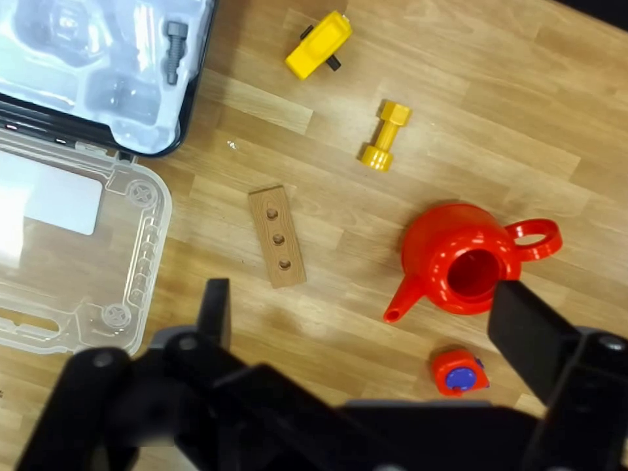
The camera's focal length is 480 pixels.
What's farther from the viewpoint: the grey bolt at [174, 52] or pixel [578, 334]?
The grey bolt at [174, 52] is further away.
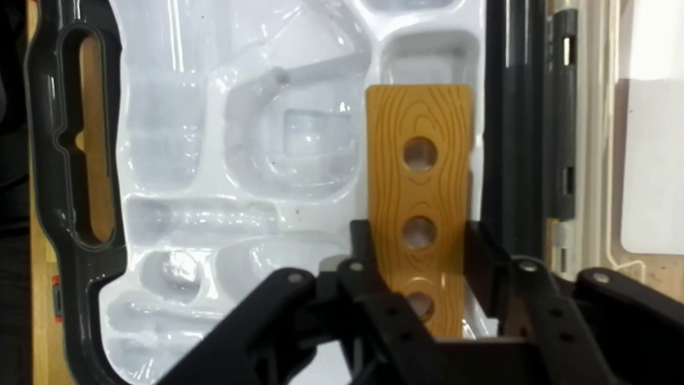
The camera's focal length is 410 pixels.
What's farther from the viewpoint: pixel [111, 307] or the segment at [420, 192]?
Pixel [111, 307] is further away.
